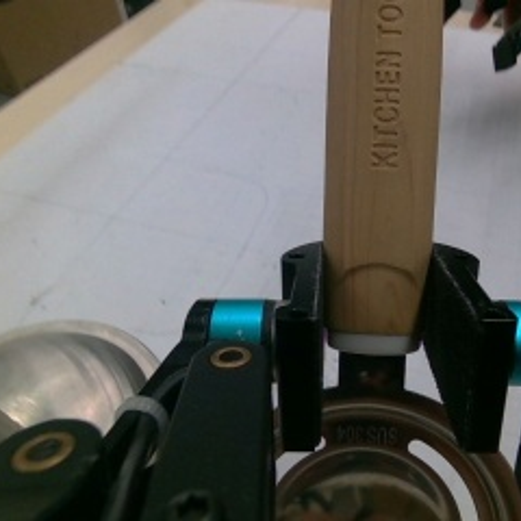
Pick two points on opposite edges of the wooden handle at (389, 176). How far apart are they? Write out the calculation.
Physical size ≈ 2.0 cm
Endpoints: (327, 174), (433, 178)
Apparent size = sqrt((433 - 327)^2 + (178 - 174)^2) = 106 px
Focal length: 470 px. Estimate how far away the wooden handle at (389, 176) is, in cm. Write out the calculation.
Depth = focal length * physical size / apparent size = 470 * 2.0 / 106 = 8.9 cm
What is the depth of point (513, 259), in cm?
30.9
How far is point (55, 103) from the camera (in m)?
0.445
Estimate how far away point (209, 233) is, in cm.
32.2
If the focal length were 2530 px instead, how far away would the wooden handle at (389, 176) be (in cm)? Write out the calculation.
Depth = focal length * physical size / apparent size = 2530 * 2.0 / 106 = 47.7 cm
